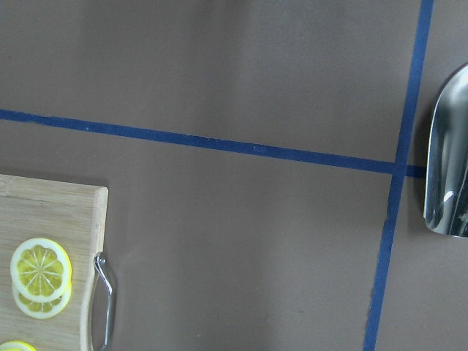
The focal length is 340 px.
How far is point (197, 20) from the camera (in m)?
0.304
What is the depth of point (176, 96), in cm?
30.8
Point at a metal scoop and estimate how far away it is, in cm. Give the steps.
Pixel: (447, 161)
Endpoints: (445, 80), (445, 234)
Span in pixels = 234 - 80 = 154 px
True span: about 12.3 cm
Distance = focal length * true span / span in pixels = 340 * 12.3 / 154 = 27.2 cm
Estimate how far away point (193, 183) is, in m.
0.308
